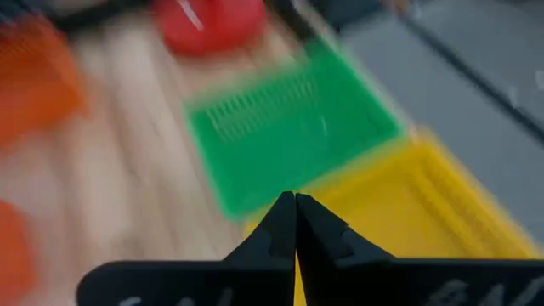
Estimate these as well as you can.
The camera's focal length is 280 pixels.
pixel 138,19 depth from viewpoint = 16.7 in.
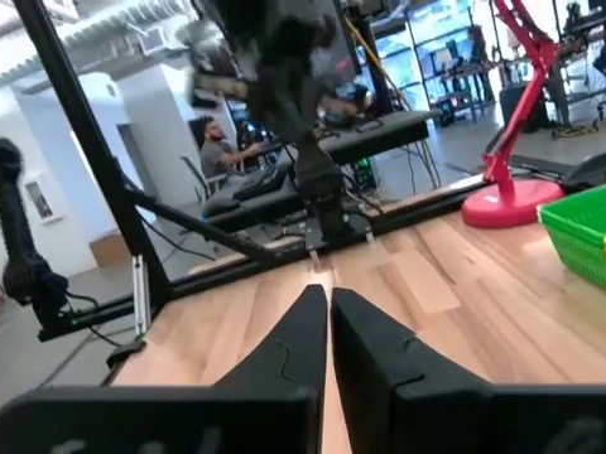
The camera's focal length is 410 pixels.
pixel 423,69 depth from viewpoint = 173.0 in.
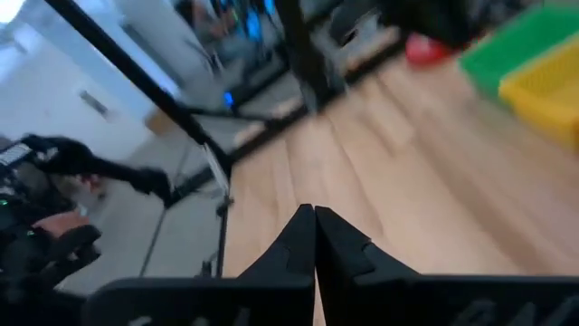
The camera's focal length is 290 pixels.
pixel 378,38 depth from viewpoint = 35.5 in.
